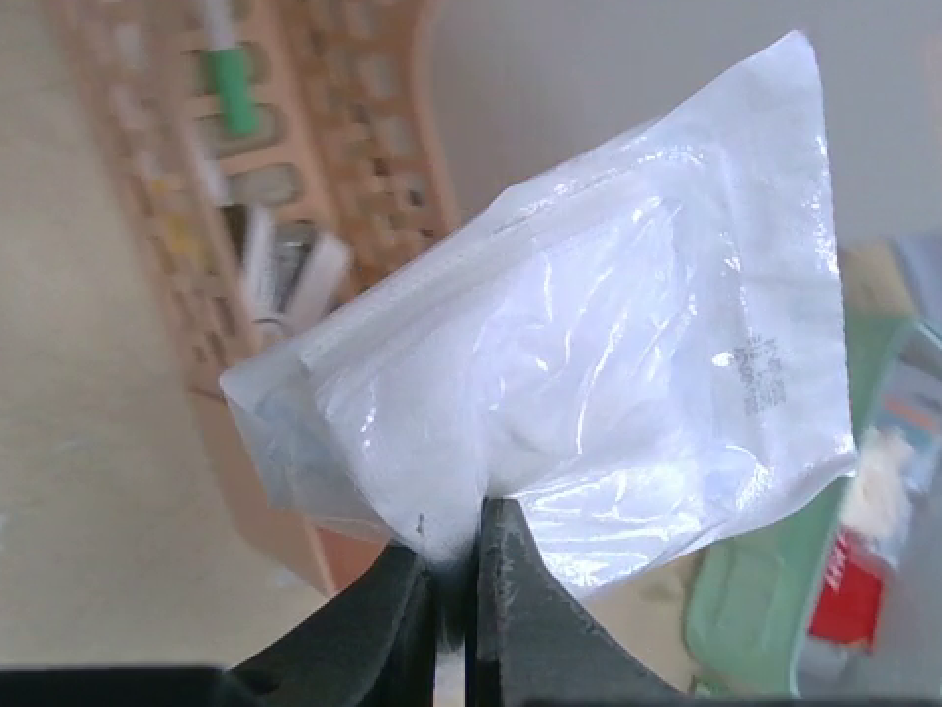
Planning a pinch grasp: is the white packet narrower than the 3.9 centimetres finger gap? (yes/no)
no
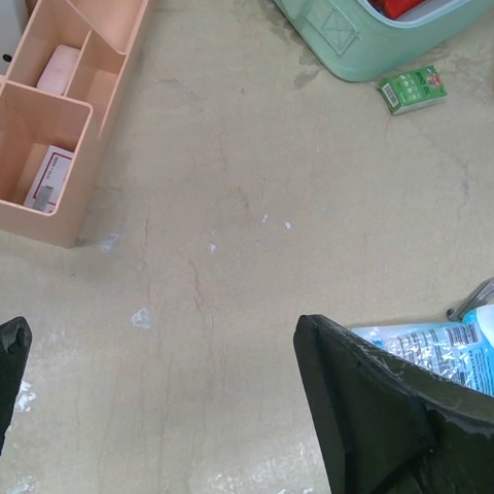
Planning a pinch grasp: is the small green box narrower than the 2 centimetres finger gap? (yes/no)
no
